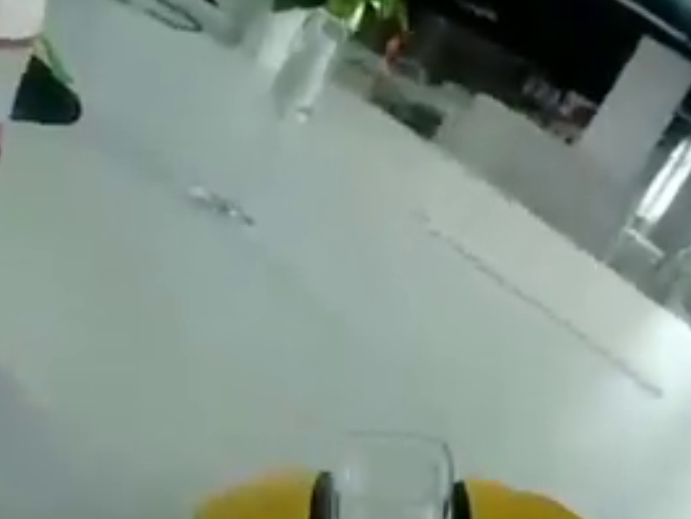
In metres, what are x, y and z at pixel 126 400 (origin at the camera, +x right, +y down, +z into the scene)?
(-0.067, 0.043, 0.154)

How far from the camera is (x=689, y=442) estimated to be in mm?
375

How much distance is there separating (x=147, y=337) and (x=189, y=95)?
35.9 cm

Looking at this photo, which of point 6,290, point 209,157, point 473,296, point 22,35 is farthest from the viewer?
point 473,296

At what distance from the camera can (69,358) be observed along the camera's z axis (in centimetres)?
15.4

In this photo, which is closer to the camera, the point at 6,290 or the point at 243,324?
the point at 6,290

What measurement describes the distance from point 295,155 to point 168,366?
0.354 metres

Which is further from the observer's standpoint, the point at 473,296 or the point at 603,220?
the point at 603,220

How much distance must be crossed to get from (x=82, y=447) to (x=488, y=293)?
37.4 cm

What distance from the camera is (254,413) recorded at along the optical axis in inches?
7.17

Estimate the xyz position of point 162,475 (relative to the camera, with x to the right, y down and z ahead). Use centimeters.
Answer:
(-5.1, 5.9, 13.8)

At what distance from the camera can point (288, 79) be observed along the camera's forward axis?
286 mm

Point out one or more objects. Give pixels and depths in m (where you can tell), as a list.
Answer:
- white table (74,431): 0.133 m
- small clear cover (395,491)

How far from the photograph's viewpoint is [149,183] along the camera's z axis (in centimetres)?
28.9

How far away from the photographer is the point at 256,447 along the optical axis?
16.8cm

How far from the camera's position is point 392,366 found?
25.9 cm

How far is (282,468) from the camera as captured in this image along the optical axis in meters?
0.165

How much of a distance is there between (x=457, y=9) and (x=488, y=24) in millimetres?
338
